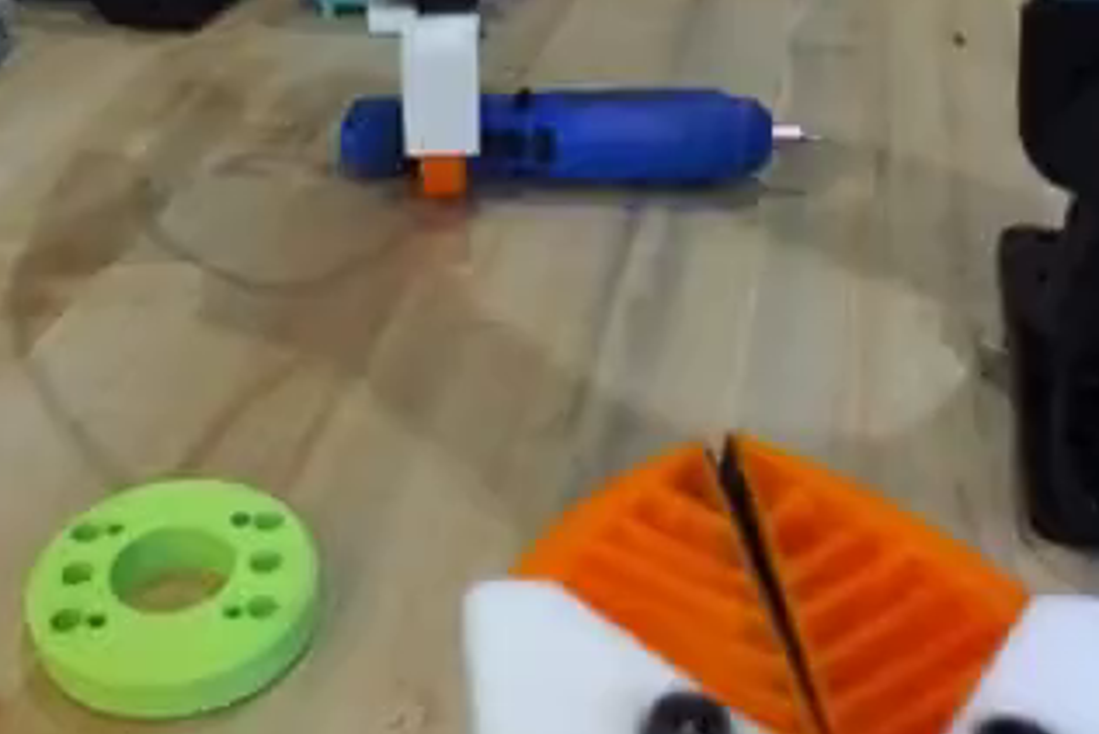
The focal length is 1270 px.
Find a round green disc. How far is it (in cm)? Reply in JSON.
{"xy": [172, 582], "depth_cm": 40.1}
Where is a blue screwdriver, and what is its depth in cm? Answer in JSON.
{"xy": [627, 137], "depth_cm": 58.2}
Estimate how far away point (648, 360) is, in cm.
49.7
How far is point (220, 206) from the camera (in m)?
0.608
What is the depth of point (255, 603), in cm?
37.5
